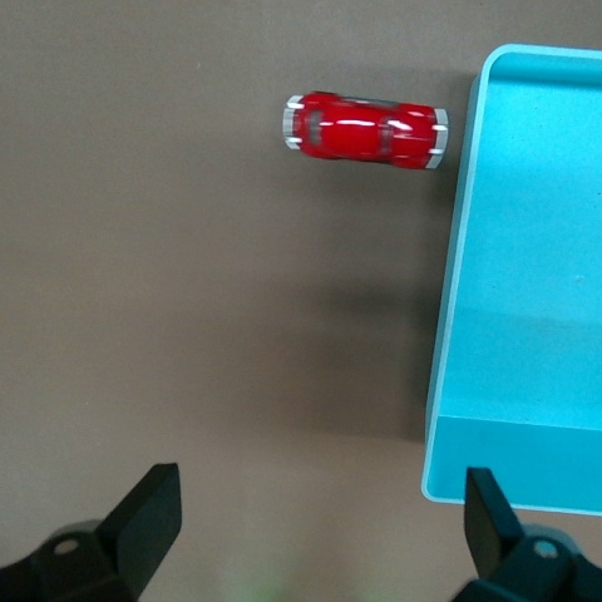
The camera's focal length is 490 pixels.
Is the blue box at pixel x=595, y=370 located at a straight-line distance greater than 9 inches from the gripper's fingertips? yes
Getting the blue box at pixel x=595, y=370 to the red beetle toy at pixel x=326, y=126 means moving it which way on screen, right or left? left
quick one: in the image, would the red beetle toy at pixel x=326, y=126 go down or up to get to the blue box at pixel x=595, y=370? down
